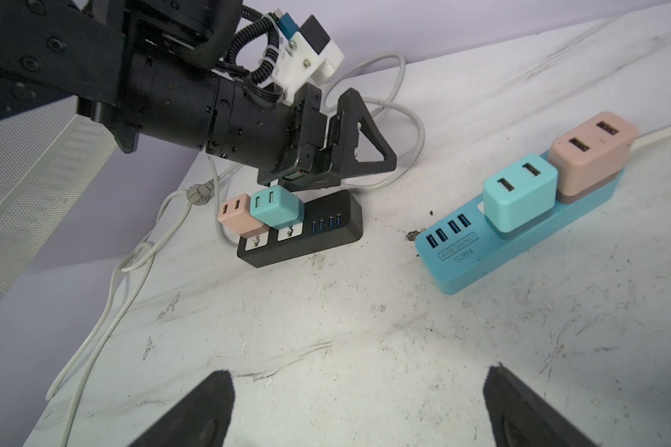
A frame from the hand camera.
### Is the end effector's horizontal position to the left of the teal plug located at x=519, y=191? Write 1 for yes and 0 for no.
1

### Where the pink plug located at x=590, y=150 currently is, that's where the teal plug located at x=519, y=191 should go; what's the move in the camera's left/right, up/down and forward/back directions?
1.6 inches right, 0.9 inches up, 0.2 inches back.

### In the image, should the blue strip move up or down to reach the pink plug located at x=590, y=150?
Up.

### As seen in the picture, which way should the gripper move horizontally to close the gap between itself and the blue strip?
Right.

